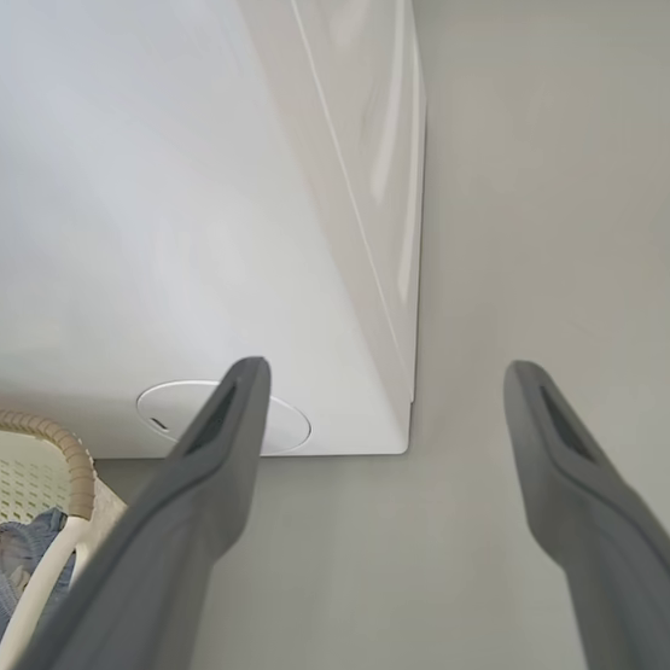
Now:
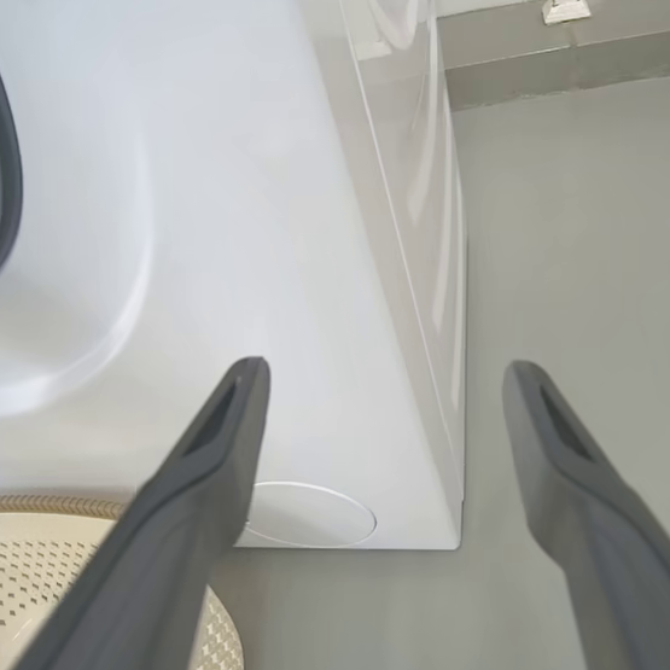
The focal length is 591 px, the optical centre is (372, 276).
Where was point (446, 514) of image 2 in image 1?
[390, 418]
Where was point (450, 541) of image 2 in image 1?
[397, 445]
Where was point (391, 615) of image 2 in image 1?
[332, 523]
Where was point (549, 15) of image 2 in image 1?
out of view
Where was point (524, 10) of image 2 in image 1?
out of view
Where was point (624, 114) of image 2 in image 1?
out of view
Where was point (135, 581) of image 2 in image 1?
on the gripper
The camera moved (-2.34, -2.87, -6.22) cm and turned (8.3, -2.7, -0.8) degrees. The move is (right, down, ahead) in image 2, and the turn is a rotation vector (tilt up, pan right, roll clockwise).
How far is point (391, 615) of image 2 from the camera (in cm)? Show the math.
In image 1: (332, 523)
Lens distortion: small
With the camera's turn undone = (332, 523) rotated by (-8.3, 2.7, 0.8) degrees = (354, 630)
Parallax in x = 354 − 391 = -37 px
Pixels from centre = 354 − 372 = -18 px
Depth = (focal length × move right − pixels from centre × move ahead) ÷ parallax = (591 × (-2.34) − (-18) × (-6.22)) ÷ (-37) = (-1382.94 − 111.96) ÷ (-37) = -1494.9 ÷ (-37) = 40.4 cm
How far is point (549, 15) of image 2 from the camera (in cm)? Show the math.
In image 1: out of view, so can't triangulate
Depth by eye ≈ 85.8 cm
